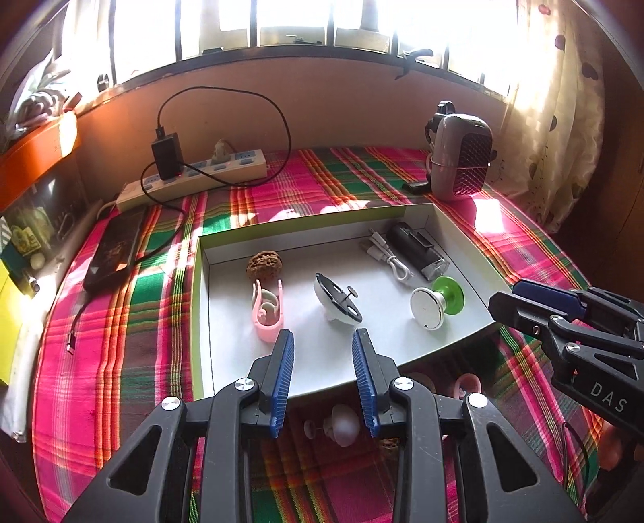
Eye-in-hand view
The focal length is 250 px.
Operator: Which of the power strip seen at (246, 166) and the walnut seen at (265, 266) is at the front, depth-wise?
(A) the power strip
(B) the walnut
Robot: B
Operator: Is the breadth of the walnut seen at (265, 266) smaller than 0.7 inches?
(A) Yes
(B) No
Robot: B
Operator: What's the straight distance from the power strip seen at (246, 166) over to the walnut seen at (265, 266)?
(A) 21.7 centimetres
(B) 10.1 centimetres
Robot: A
